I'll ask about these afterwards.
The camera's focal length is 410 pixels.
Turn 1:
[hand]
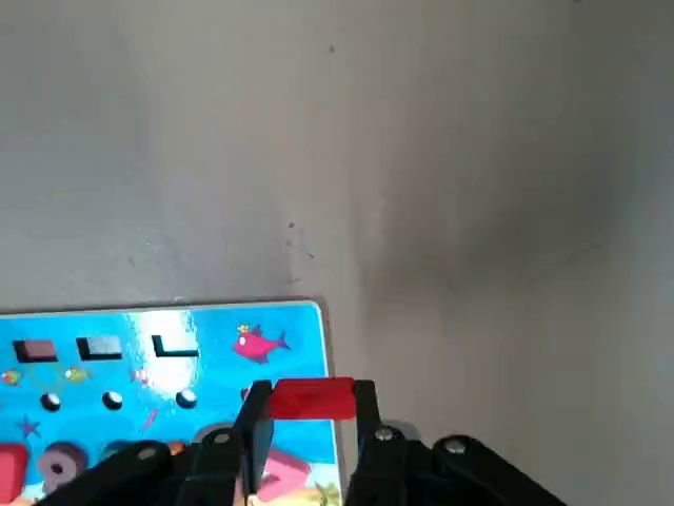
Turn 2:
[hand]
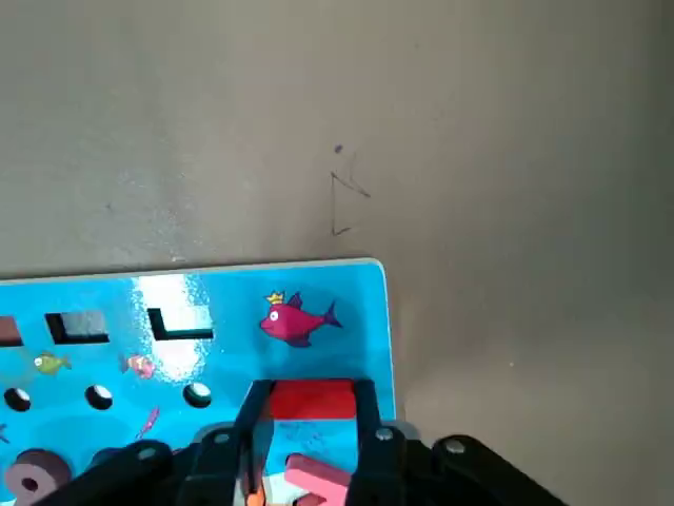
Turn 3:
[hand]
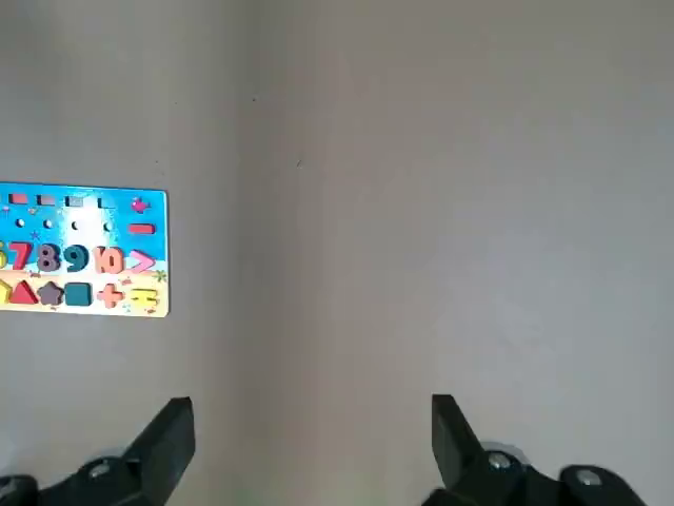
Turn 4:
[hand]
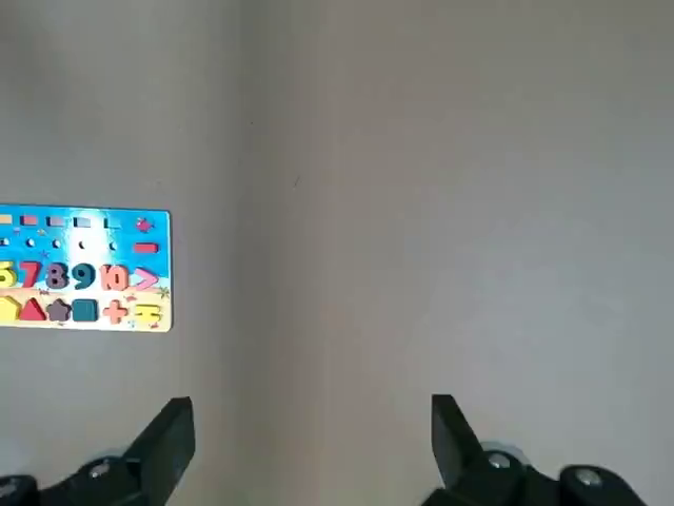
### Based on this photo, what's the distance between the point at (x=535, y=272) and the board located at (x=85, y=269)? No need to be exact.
653 millimeters

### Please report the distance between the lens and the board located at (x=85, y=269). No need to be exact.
589 millimeters

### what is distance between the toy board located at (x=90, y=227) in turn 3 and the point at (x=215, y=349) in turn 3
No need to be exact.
242 millimeters

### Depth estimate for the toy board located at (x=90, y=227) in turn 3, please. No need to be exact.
559 millimeters

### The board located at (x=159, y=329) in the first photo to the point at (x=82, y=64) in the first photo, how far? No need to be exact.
136 millimeters

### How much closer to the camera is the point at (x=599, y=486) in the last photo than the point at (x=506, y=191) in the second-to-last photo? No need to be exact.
462 millimeters

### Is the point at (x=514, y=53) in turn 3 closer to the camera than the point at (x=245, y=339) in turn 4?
Yes

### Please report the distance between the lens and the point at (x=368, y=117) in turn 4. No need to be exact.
566 millimeters

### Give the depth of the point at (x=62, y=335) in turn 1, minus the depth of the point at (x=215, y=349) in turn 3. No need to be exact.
-359 millimeters

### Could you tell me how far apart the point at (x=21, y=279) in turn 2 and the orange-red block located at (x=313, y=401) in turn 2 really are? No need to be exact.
129 millimeters

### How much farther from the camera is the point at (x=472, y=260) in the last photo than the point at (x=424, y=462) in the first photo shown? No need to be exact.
485 millimeters

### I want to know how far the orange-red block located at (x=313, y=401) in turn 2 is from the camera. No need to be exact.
154 millimeters

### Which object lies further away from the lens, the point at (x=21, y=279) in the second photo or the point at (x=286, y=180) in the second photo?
The point at (x=21, y=279) in the second photo

